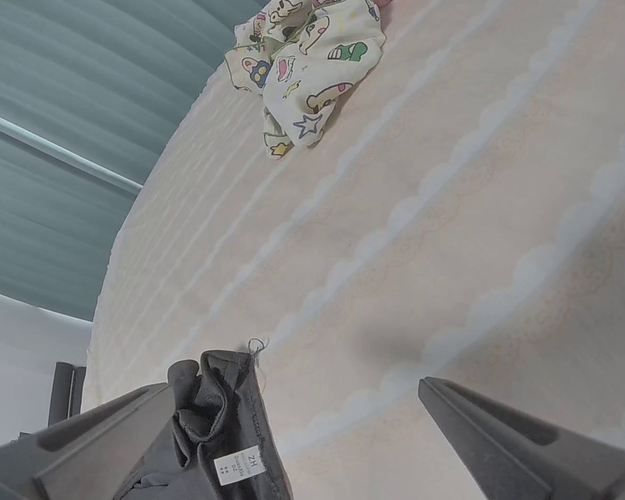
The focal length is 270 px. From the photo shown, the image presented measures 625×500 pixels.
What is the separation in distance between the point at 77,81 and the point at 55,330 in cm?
203.4

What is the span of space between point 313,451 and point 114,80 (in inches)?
67.50

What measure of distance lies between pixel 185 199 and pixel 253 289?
365mm

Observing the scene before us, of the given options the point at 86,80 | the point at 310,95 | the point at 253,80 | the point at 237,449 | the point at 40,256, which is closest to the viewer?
the point at 237,449

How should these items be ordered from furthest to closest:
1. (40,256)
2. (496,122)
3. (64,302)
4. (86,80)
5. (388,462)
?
(64,302) > (40,256) > (86,80) > (496,122) > (388,462)

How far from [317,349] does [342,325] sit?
2.5cm

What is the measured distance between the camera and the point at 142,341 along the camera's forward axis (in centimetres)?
40.9

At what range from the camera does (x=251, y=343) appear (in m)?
0.219

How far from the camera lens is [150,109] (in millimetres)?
1239

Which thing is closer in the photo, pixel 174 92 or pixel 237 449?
pixel 237 449

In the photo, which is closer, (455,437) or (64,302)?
(455,437)

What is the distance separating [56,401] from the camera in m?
1.375

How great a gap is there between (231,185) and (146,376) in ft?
1.072

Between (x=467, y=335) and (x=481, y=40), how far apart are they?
0.214 metres

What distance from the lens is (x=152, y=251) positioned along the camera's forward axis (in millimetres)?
554

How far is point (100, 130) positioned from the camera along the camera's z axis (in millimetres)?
1179

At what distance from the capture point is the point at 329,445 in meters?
0.139

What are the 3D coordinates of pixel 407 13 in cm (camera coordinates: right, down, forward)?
(11.1, -25.9, 23.2)

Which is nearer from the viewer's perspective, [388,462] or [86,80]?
[388,462]

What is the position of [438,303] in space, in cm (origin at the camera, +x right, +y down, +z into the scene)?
(6.6, 2.7, 13.2)

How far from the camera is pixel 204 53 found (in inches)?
45.93

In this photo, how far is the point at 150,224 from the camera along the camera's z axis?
682 millimetres

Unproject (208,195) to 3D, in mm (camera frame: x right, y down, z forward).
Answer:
(-165, -87, 409)
